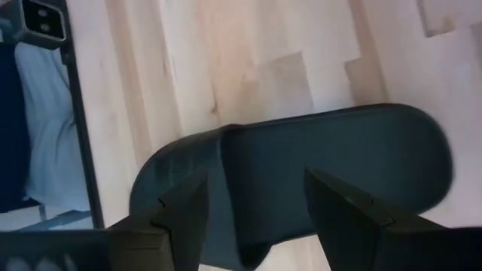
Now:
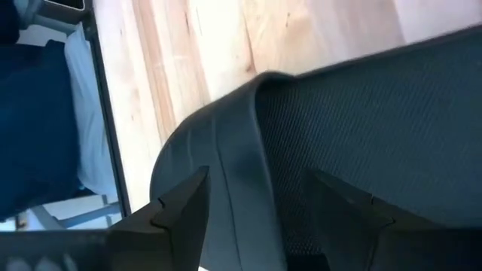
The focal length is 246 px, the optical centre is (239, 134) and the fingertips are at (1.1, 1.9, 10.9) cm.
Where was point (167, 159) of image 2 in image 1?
[148, 175]
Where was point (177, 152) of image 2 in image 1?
[160, 169]
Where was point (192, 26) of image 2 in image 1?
[169, 70]
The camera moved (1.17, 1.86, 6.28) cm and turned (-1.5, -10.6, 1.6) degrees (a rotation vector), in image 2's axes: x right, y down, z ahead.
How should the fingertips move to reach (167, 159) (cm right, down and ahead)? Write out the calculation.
Match in image 1: (148, 175)
Lens distortion: small
With the camera's turn undone = (148, 175) rotated by (1.5, 10.6, -1.6) degrees = (198, 168)
Disparity in x = 198 - 167 = 31 px
Pixels from centre = 198 - 239 = -41 px
Depth = (focal length * move right - pixels from centre * move ahead) / disparity = (246 * 1.17 - (-41) * 6.28) / 31 = (287.82 - (-257.48)) / 31 = 545.3 / 31 = 17.6 cm
Right of the camera = (x - centre x) * depth / focal length = (167 - 239) * 17.6 / 246 = -5.2 cm
Down from the camera = (y - centre y) * depth / focal length = (159 - 134) * 17.6 / 246 = 1.8 cm
From the fingertips = (right, down, depth) - fingertips = (-5.2, 1.8, 17.6) - (1.1, 1.9, 10.9) = (-6.3, -0.1, 6.7) cm
Is that point where the fingertips would close? no
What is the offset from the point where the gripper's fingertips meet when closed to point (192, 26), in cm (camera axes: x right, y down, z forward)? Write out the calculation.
Match in image 1: (169, 70)
Lens distortion: small
With the camera's turn undone = (169, 70) rotated by (1.5, 10.6, -1.6) degrees = (214, 67)
Disparity in y = 67 - 26 = 41 px
Pixels from centre = 67 - 134 = -67 px
Depth = (focal length * move down - pixels from centre * move ahead) / disparity = (246 * 1.86 - (-67) * 6.28) / 41 = (457.56 - (-420.76)) / 41 = 878.32 / 41 = 21.4 cm
Right of the camera ≈ -4.2 cm
Down from the camera ≈ -9.5 cm
From the fingertips = (right, down, depth) - fingertips = (-4.2, -9.5, 21.4) - (1.1, 1.9, 10.9) = (-5.3, -11.4, 10.5) cm
Is that point where the fingertips would close? no
